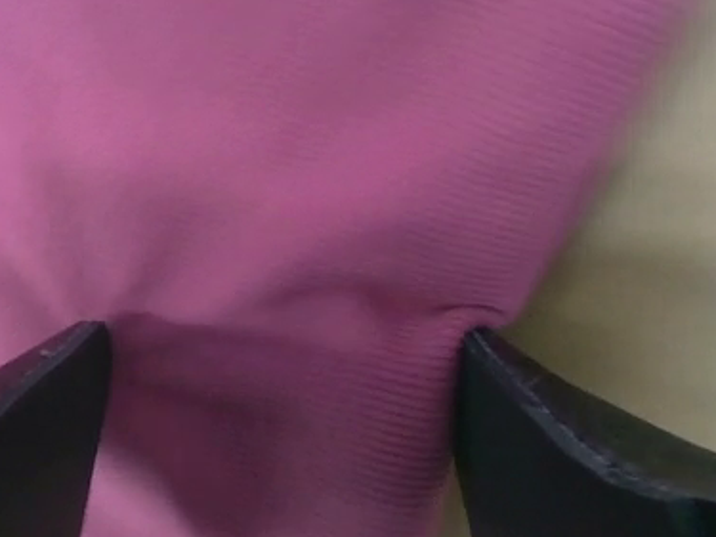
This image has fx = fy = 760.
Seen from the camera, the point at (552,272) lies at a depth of 14.3 cm.
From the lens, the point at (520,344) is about 14.9 cm away.
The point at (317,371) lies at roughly 14.4 cm from the camera.
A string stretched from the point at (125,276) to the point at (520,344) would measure 8.6 cm.
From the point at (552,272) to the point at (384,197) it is 3.5 cm.
